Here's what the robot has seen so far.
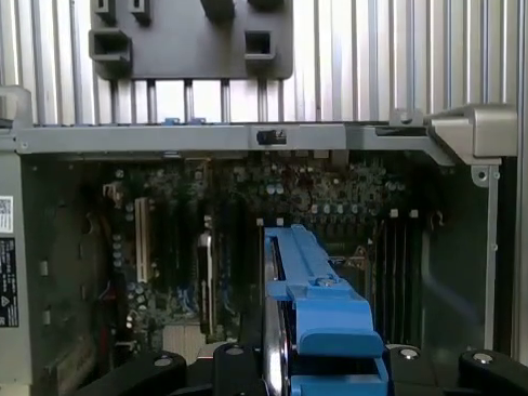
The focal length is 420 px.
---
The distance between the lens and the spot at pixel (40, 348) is 316 millimeters.
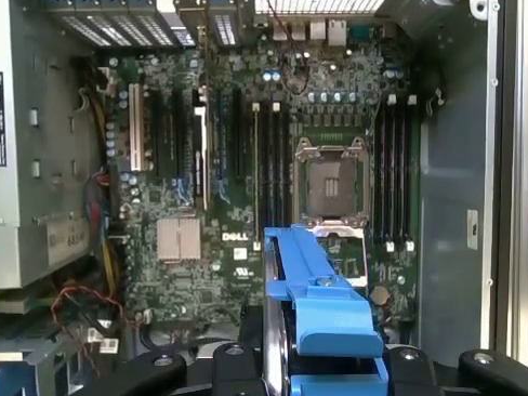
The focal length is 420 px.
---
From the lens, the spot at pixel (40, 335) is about 348 millimeters away.
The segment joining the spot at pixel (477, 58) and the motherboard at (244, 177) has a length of 235 millimeters.
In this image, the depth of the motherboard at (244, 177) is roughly 437 millimeters.
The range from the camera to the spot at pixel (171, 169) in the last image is 437 millimeters.
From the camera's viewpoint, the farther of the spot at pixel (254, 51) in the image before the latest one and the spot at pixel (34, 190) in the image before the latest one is the spot at pixel (254, 51) in the image before the latest one.
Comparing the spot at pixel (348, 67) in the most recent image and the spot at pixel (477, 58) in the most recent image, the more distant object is the spot at pixel (348, 67) in the most recent image.
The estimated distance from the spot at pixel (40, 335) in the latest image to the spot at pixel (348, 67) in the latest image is 373 millimeters.
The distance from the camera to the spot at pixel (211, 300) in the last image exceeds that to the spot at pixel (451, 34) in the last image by 105 millimeters.
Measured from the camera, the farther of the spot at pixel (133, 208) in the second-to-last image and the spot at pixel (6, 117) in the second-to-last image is the spot at pixel (133, 208) in the second-to-last image.
